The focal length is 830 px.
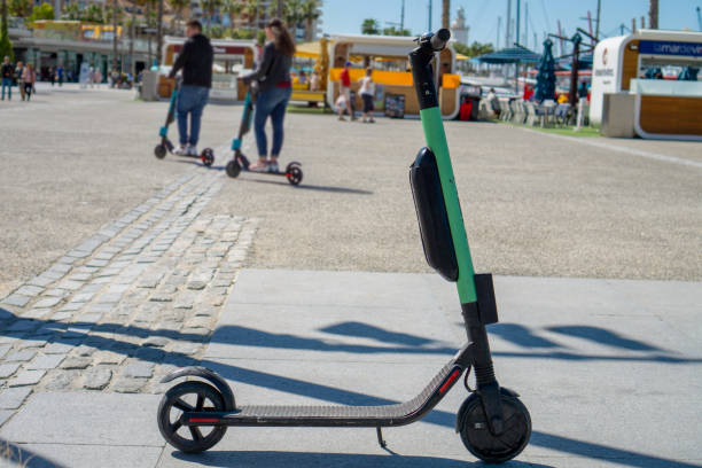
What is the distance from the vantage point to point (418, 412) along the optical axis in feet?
8.52

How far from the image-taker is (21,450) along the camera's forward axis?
2.64 m

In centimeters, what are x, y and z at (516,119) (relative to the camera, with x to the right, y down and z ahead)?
(605, -417, 3045)

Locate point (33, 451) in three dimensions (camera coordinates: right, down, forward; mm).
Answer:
(-1007, 690, 2648)

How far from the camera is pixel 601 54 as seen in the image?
1059 inches

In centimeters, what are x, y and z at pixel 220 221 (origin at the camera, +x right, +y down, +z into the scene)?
(-112, -10, 719)

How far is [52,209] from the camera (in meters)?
7.40

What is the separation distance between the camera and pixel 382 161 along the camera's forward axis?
13273 mm

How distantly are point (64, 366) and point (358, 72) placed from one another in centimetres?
2824

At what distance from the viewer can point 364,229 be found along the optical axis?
700 centimetres

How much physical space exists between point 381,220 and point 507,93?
47.5 metres

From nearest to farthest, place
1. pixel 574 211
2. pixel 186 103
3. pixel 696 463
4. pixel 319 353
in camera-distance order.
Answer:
1. pixel 696 463
2. pixel 319 353
3. pixel 574 211
4. pixel 186 103

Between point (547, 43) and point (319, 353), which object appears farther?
point (547, 43)

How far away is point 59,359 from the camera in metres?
3.55

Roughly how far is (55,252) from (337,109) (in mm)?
22813

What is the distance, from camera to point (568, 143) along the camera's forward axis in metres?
19.6

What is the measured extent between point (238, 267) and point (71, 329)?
1592 millimetres

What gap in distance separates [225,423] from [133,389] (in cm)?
74

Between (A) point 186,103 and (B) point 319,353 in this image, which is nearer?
(B) point 319,353

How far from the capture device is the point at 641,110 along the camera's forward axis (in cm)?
2317

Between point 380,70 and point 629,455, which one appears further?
point 380,70

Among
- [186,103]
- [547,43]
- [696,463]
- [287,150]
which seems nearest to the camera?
[696,463]

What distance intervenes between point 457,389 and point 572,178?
8.93 meters
